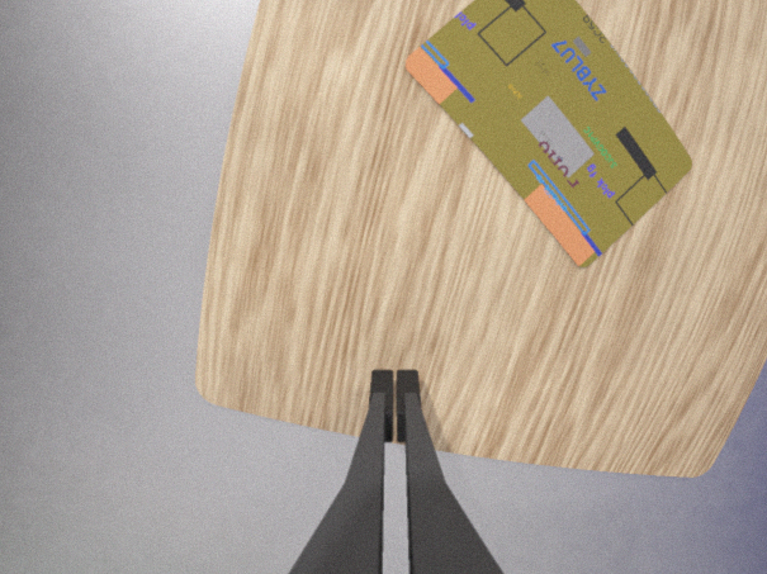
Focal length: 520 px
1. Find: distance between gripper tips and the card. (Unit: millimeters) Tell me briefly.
Close to 97 mm.
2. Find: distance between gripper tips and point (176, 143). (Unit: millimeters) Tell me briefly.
Close to 102 mm.
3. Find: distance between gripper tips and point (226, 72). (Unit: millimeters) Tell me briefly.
Close to 109 mm.
